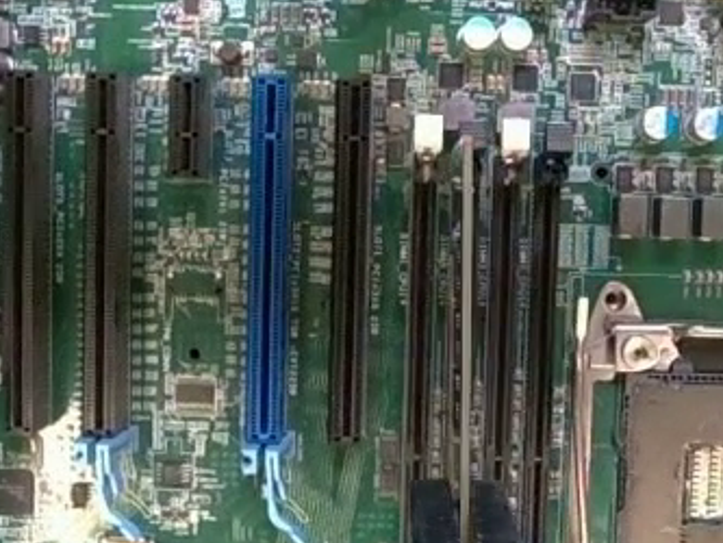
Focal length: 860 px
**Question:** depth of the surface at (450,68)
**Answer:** 21.3cm

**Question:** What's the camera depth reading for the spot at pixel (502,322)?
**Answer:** 21.3cm

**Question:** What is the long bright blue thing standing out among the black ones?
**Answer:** It is an expansion card slot on the circuit board.

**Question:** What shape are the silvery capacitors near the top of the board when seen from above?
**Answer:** Round

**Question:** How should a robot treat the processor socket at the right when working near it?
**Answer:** Avoid touching its contacts

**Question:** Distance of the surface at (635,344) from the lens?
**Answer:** 20.9cm

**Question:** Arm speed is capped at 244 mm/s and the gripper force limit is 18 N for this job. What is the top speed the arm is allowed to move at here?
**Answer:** 244 mm/s

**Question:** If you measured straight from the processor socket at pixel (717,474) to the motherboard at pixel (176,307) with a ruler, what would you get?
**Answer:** 14.5cm

